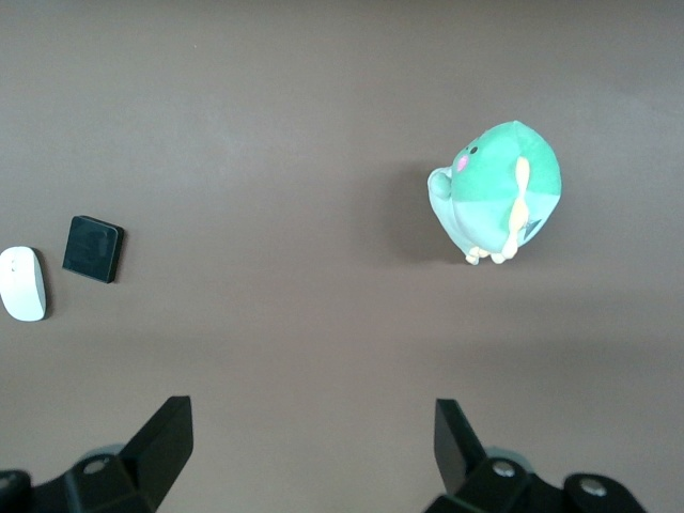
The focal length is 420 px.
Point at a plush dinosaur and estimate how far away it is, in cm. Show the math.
Pixel: (500, 190)
Edges: (466, 148), (533, 236)
Apparent size = √((533 - 466)² + (236 - 148)²) = 111 px
True size ≈ 10.8 cm
Distance from the camera = focal length × true size / apparent size = 420 × 10.8 / 111 = 40.9 cm
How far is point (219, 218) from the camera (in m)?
0.588
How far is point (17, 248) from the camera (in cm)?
60.9
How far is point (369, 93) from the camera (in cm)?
55.0
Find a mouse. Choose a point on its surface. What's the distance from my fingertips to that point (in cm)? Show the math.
Where the fingertips would meet: at (317, 408), depth ≈ 16.4 cm
Mouse: at (21, 283), depth ≈ 60.2 cm
Forward = object depth - fingertip depth = 60.2 - 16.4 = 43.8 cm
Right of the fingertips ≈ -46.4 cm
Down from the fingertips ≈ -2.2 cm
Straight-line distance = √(forward² + right² + down²) = √(43.8² + (-46.4)² + (-2.2)²) = 63.8 cm
